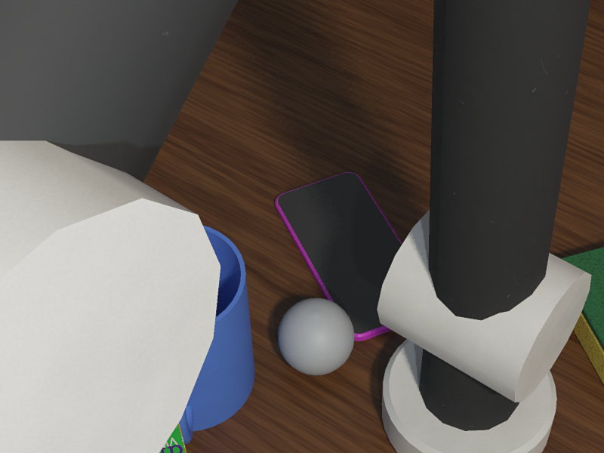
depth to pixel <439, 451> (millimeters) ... 754
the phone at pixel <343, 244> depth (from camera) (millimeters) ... 901
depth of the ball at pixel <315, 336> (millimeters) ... 797
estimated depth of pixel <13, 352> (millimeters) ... 185
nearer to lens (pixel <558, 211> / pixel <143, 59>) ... pixel <143, 59>
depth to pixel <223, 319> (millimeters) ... 731
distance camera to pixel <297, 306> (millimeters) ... 815
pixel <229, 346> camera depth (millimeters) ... 758
